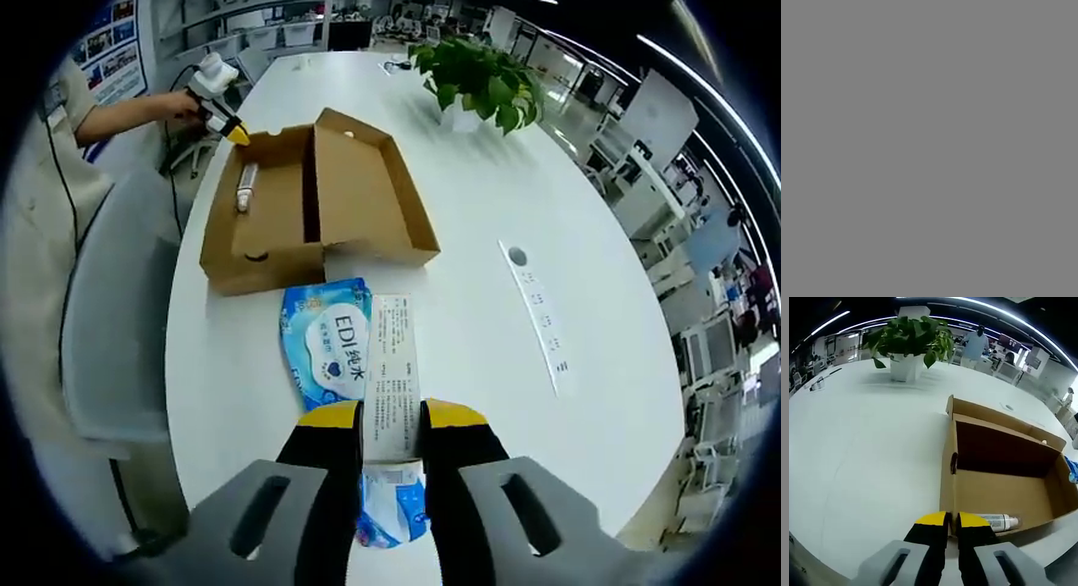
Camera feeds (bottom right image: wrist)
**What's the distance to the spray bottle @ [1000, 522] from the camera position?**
0.139 meters

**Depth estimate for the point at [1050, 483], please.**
0.209 meters

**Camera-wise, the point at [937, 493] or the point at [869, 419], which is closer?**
the point at [937, 493]

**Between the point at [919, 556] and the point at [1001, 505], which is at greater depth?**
the point at [1001, 505]

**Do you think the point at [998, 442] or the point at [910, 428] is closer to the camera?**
the point at [998, 442]

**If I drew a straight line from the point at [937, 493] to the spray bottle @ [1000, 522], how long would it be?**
0.113 meters

